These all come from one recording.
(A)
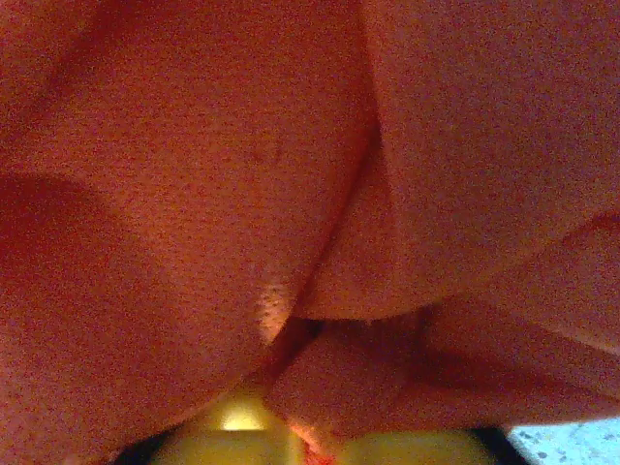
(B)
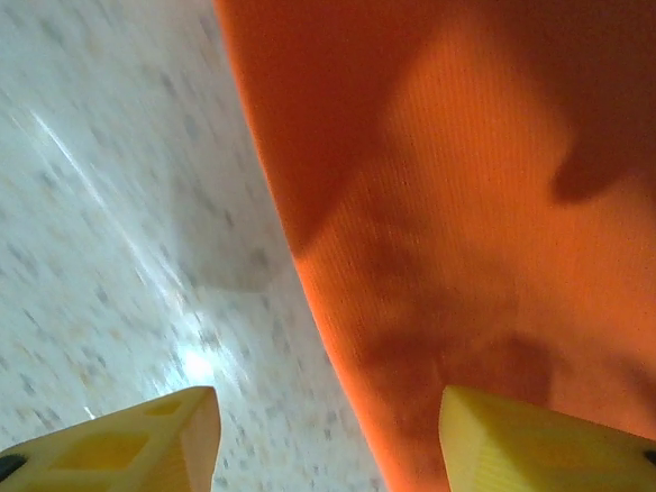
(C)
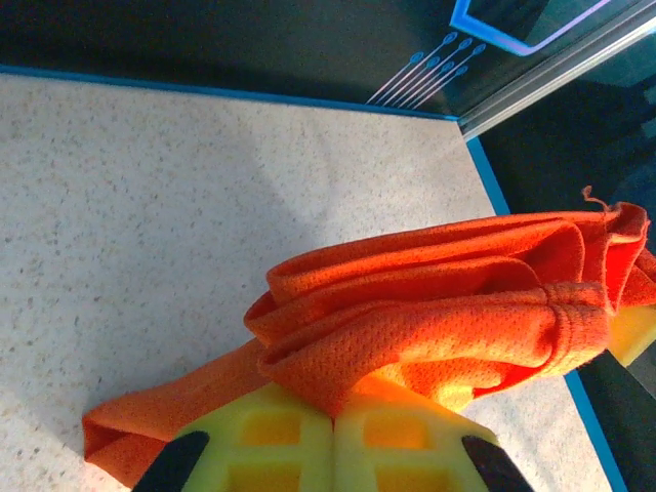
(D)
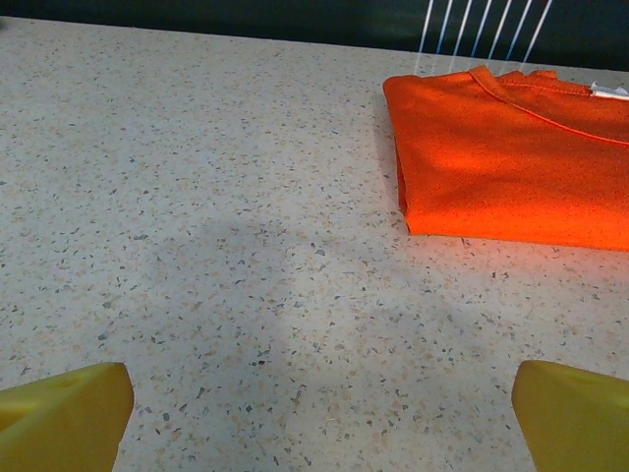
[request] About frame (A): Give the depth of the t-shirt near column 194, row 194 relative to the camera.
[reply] About 5.7 cm.
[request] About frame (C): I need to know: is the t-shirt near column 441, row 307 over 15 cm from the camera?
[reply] No.
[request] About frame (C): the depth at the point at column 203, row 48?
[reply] I'd estimate 34.5 cm.
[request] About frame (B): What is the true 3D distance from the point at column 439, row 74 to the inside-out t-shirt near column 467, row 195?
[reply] Estimated: 2.8 cm.
